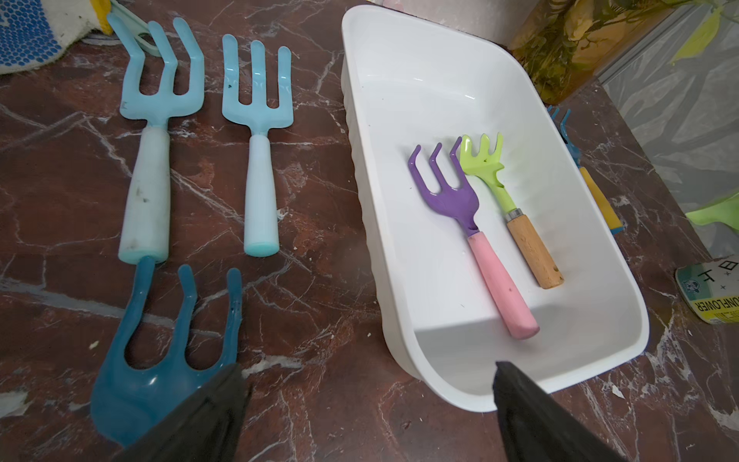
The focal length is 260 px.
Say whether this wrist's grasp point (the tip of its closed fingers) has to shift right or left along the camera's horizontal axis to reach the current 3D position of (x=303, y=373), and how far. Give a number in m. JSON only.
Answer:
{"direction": "left", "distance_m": 0.047}

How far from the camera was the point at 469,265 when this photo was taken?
272 mm

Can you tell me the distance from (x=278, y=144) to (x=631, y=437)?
0.45m

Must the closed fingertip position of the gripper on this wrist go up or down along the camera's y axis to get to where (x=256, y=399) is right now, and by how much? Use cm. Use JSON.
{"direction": "down", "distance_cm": 5.6}

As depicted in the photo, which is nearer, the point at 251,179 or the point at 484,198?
the point at 251,179

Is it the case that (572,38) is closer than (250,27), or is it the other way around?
(250,27)

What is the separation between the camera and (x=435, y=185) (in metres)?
0.30

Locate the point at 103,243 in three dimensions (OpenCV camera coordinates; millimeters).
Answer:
(-184, 9, 179)

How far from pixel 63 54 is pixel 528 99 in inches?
18.62

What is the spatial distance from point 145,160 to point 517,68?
412 millimetres

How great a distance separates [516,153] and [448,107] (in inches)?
4.27

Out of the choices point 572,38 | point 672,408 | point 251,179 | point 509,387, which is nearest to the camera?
point 509,387

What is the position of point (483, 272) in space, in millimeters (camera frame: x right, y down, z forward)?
(117, 41, 263)

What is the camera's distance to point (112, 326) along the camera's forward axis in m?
0.16

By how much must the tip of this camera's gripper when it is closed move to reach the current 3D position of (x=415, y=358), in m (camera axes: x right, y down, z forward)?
(0.027, 0.017, 0.050)

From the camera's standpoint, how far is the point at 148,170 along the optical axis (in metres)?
0.19

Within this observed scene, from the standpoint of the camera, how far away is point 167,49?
9.49 inches

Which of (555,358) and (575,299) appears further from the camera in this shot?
(575,299)

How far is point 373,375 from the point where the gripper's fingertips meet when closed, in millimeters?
121

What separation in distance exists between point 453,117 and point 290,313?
0.32 meters

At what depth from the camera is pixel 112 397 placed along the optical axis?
0.479ft

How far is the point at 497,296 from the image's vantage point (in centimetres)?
25.1

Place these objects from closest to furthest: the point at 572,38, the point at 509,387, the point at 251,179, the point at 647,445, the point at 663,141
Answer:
the point at 509,387 < the point at 251,179 < the point at 647,445 < the point at 572,38 < the point at 663,141

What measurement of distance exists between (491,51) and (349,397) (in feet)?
1.32

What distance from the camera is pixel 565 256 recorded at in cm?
28.6

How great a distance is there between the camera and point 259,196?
206mm

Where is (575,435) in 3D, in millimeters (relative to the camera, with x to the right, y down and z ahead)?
(49, 46, 61)
